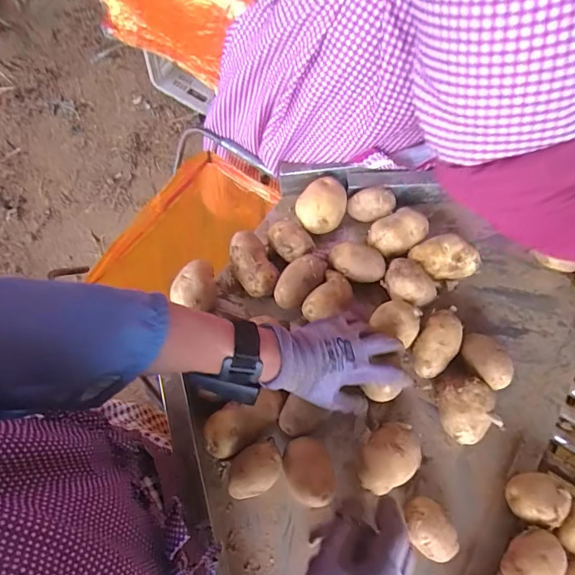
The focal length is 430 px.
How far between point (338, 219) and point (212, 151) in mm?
296

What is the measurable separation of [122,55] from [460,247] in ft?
7.265

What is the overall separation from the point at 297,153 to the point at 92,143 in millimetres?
1559

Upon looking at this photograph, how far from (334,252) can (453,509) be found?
0.330 meters

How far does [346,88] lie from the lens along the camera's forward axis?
1.551 ft

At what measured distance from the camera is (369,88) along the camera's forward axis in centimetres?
46.4

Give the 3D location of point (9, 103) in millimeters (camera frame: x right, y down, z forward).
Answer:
(-1180, -777, 1788)

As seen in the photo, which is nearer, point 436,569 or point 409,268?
point 436,569

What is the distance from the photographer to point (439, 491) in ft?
1.564

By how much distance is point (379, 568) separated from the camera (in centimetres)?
32.0

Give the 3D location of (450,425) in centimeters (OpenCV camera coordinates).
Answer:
(17.9, 15.4, 48.0)

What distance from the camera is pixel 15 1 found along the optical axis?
207.6 centimetres

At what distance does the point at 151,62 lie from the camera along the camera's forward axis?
2045 mm

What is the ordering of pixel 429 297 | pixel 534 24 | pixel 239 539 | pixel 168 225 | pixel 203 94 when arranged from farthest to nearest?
1. pixel 203 94
2. pixel 168 225
3. pixel 429 297
4. pixel 239 539
5. pixel 534 24

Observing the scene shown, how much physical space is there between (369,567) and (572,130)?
0.344 meters

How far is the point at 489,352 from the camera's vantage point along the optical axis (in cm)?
49.5

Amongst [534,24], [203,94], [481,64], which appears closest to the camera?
[534,24]

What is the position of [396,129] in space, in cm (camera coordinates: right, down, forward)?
(11.6, -17.0, 48.1)

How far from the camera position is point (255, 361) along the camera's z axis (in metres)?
0.371

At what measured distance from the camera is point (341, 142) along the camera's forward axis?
1.753ft

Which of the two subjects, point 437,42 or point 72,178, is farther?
point 72,178

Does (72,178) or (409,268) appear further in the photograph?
(72,178)

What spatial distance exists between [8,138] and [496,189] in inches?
77.41
